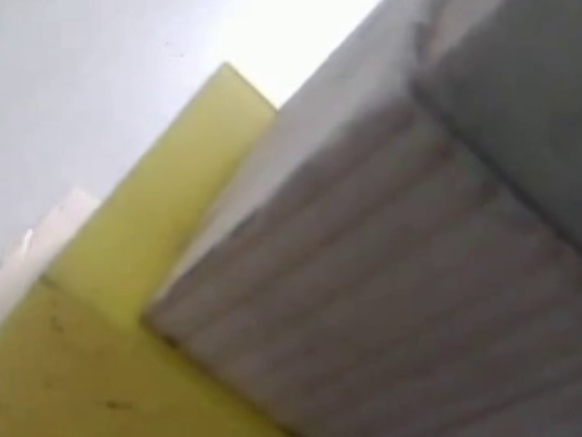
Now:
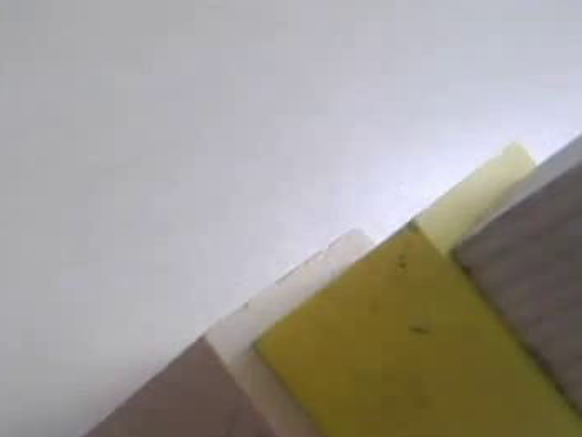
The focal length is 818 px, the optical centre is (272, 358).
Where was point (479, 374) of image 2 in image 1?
out of view
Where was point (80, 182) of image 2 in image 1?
out of view
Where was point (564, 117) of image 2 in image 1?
out of view
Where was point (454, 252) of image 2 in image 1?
[144, 319]
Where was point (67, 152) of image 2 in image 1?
out of view
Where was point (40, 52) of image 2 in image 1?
out of view
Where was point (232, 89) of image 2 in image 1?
out of view
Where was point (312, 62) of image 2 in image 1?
out of view
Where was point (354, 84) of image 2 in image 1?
out of view
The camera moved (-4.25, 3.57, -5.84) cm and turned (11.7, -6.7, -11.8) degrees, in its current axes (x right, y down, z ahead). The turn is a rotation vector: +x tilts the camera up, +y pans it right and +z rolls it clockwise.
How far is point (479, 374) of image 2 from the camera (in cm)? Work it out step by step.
Match in image 1: out of view, so can't triangulate
Depth by eye ≈ 17.2 cm
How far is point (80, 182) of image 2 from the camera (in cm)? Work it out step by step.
Match in image 1: out of view, so can't triangulate
Depth by eye ≈ 29.9 cm
